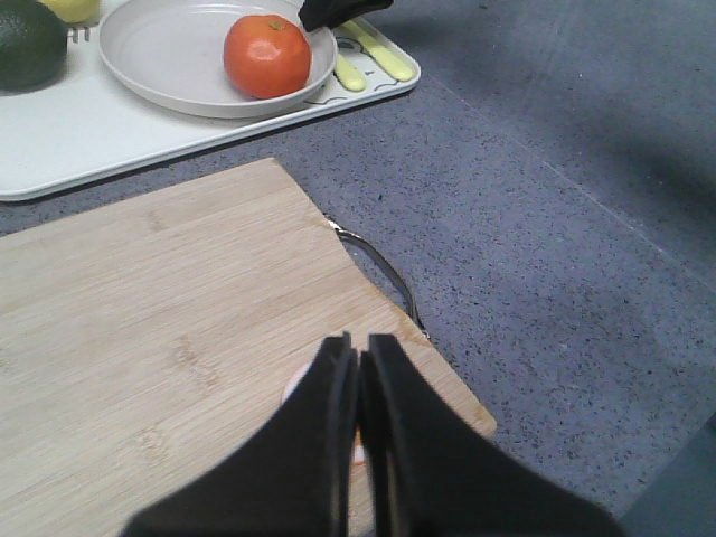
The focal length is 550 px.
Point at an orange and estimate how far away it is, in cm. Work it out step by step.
Position in the image: (266, 57)
Opposite edges: (223, 59), (311, 54)
Size in pixels = √((311 − 223)² + (59 − 54)²) = 88 px
True size ≈ 6.9 cm
Distance = focal length × true size / size in pixels = 550 × 6.9 / 88 = 43.1 cm
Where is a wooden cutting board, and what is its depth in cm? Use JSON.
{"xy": [169, 337], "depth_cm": 29.0}
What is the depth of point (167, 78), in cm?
46.6
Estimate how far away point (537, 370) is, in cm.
32.7
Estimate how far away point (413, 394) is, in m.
0.09
